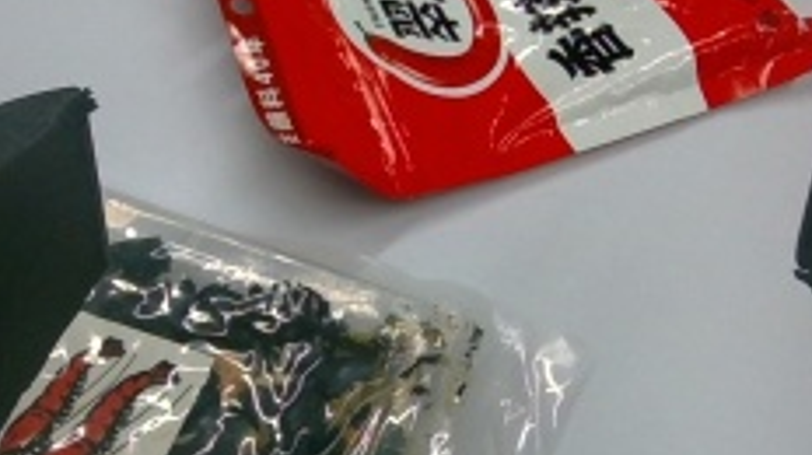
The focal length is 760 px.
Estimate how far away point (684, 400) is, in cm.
21.2
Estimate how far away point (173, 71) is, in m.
0.264
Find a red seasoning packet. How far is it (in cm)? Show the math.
Position in the image: (491, 15)
Edges: (227, 25), (794, 15)
Size in pixels = √((794 − 227)² + (25 − 15)²) = 567 px
Physical size ≈ 20.7 cm
Depth = focal length × physical size / size in pixels = 760 × 20.7 / 567 = 27.7 cm
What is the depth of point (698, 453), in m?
0.204
